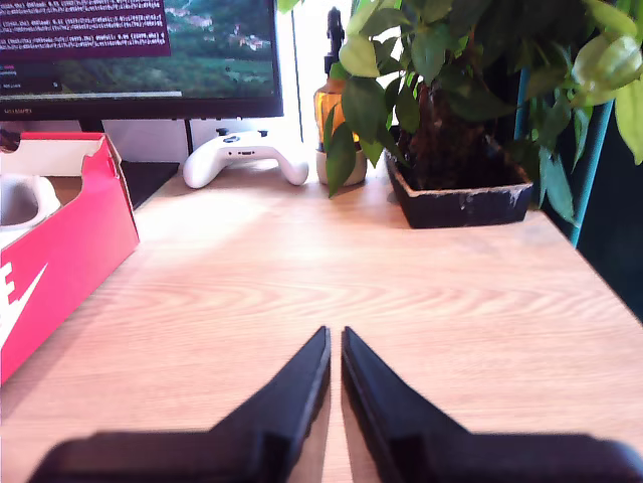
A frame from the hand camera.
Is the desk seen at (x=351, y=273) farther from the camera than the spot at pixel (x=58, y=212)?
yes
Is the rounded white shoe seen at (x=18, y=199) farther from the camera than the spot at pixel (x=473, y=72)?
no
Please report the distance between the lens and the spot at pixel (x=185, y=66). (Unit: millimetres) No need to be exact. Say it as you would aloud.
four hundred thirty-five millimetres
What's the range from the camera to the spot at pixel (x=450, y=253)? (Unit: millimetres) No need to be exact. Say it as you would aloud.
four hundred twenty millimetres
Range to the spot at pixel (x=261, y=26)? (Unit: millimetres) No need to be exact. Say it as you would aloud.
four hundred thirteen millimetres
